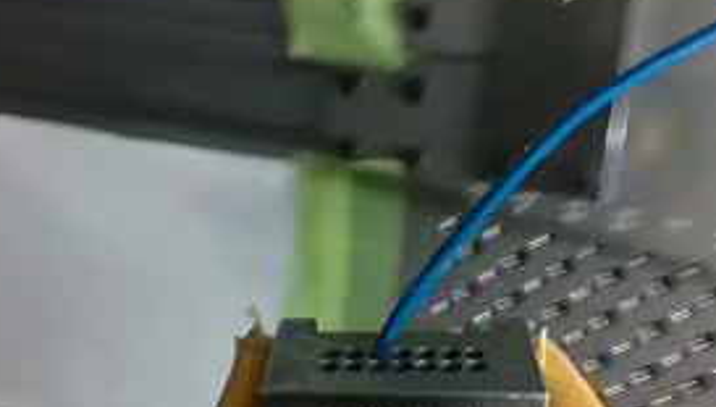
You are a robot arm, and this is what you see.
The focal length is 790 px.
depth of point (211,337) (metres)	0.403
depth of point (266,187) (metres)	0.372
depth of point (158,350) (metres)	0.419
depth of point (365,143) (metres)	0.347
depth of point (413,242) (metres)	0.350
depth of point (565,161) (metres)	0.313
